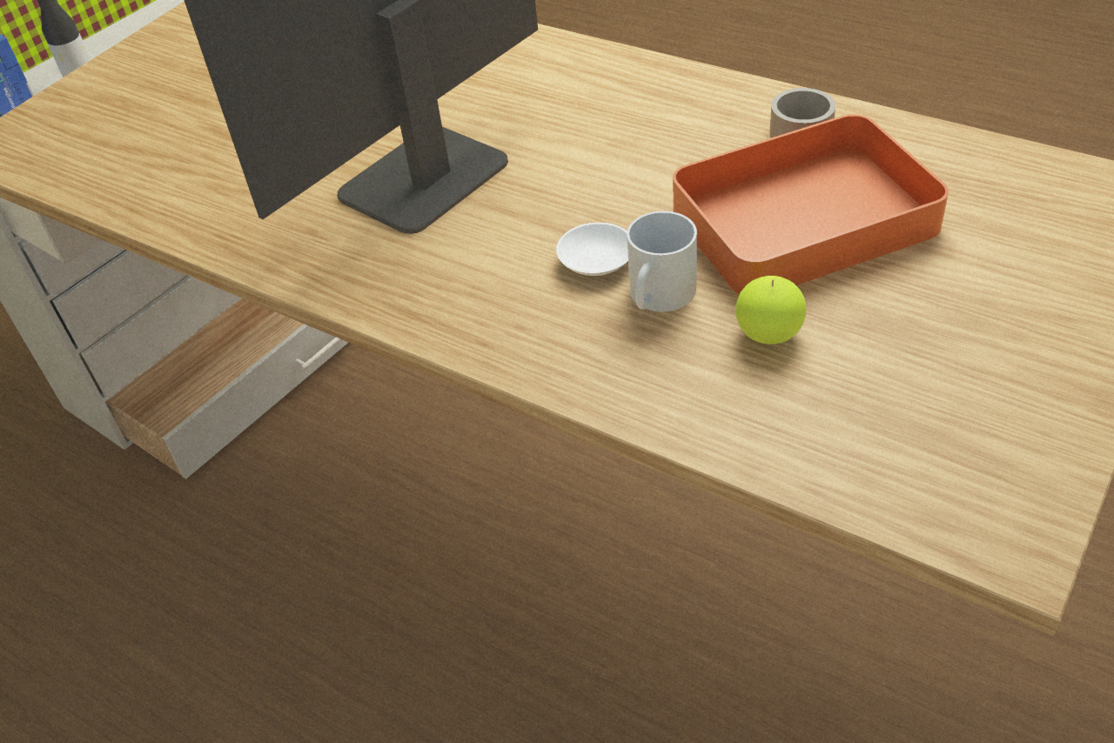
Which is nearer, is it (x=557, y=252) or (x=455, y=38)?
(x=557, y=252)

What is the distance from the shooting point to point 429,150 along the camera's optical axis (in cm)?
159.0

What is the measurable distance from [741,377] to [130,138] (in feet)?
3.58

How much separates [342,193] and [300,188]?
170 mm

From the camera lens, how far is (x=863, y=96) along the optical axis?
10.700 feet

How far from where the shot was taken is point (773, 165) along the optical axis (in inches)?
62.28

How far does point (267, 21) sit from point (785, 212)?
712mm

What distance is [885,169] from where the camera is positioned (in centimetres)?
156.4

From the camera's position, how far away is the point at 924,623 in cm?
205.1

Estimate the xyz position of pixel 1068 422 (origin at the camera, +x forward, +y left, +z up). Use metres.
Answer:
(1.233, -0.564, -0.056)

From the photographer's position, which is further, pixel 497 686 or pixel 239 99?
pixel 497 686

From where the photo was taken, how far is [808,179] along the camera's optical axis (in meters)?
1.57

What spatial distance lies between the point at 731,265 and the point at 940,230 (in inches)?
11.69

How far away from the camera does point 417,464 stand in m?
2.42

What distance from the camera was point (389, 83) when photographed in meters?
1.51

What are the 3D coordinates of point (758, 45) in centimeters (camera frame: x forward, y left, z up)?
(350.5, -63.2, 102.2)

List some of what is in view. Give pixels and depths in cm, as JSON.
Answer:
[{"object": "bowl", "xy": [593, 249], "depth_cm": 150.3}]

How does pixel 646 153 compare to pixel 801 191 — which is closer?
pixel 801 191
